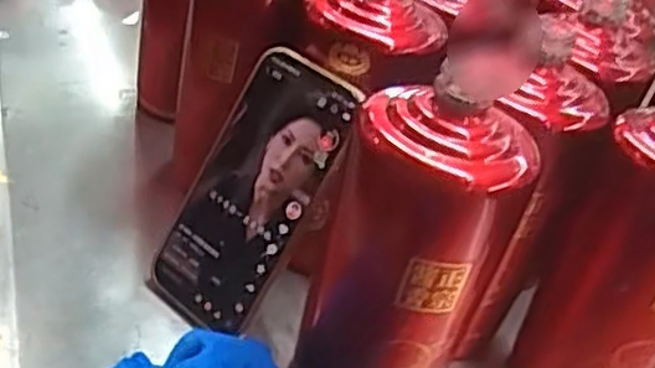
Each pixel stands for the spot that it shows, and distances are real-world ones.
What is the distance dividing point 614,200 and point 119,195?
31.2 centimetres

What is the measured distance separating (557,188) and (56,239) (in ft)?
0.97

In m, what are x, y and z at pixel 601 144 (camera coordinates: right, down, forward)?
(0.130, -0.019, 0.407)

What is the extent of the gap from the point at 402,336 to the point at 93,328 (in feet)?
0.57

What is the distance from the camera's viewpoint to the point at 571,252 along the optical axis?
44.0cm

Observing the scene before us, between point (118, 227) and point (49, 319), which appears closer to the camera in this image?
point (49, 319)

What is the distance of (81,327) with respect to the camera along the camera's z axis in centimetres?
44.4

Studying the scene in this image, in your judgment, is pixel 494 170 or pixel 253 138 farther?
pixel 253 138

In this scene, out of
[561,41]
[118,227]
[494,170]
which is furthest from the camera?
[118,227]

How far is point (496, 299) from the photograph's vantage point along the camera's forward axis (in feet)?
1.52

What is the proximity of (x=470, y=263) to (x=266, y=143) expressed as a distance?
14.4 centimetres

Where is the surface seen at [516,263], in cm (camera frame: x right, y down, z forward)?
(10.0, 4.3, 44.9)

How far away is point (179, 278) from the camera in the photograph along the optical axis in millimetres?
471

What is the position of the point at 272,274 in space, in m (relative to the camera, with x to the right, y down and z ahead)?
(-0.030, 0.049, 0.444)

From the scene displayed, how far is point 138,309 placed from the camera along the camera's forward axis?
1.522 feet

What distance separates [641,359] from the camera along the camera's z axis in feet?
1.41

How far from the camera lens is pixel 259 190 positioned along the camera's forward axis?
1.476ft

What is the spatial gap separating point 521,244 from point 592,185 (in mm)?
48

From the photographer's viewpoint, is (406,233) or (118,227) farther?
(118,227)

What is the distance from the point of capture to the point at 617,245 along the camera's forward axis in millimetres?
419

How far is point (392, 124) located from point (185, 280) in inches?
6.77

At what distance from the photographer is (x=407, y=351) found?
0.39 m

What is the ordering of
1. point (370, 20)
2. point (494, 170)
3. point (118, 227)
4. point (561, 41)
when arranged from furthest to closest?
point (118, 227), point (370, 20), point (561, 41), point (494, 170)
